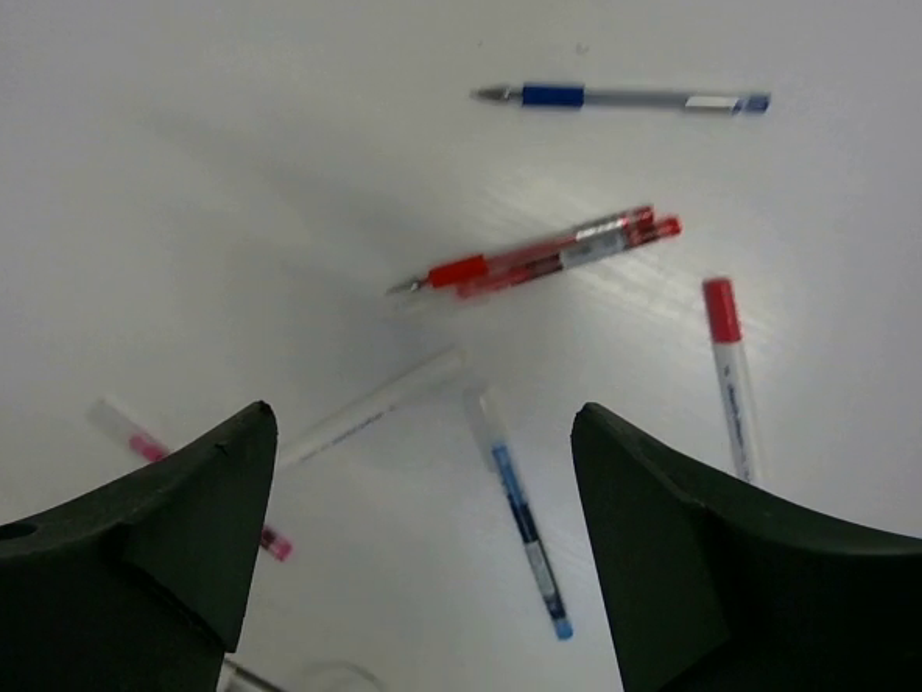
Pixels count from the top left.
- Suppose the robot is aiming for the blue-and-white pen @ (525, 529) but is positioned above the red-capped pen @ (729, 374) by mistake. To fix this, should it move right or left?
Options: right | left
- left
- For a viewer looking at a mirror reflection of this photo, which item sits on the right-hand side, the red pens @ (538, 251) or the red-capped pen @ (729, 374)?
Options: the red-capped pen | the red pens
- the red pens
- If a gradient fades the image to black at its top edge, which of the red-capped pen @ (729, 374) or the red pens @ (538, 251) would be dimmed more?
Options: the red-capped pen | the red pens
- the red pens
